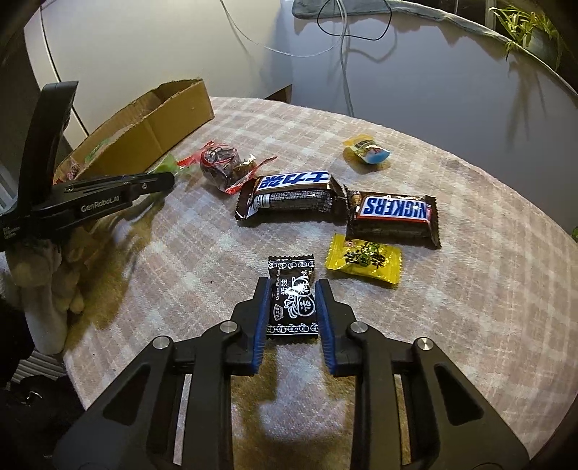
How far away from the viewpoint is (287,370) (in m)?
0.105

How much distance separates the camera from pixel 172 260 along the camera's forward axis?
15.4cm

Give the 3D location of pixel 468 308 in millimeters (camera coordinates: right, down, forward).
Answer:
(119, 53, 106)

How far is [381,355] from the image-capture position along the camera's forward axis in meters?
0.061

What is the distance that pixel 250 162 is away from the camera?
0.181 meters

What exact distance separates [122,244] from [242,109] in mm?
238

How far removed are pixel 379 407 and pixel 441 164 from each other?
0.220 m

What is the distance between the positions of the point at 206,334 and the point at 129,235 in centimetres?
16.3

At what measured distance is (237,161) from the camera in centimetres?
17.6

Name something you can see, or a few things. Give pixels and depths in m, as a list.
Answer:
- black candy (292, 300): 0.117 m

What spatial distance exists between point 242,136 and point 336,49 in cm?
50.7

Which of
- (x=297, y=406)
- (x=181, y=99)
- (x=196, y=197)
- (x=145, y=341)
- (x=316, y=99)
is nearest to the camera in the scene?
(x=297, y=406)

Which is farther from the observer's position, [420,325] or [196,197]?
[196,197]

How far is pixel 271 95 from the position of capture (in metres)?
0.675

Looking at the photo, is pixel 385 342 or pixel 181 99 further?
pixel 181 99

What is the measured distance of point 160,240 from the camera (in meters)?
0.166

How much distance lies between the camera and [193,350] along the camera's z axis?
0.067 m

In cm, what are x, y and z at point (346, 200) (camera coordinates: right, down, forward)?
(3.9, -2.0, 15.4)
